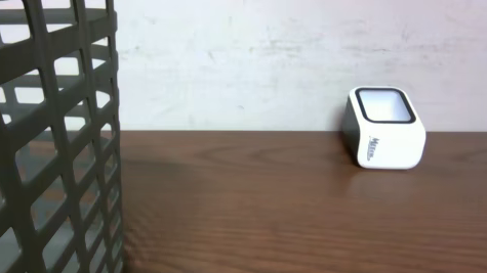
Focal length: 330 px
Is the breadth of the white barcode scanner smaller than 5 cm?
No.
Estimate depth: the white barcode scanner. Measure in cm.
44.9
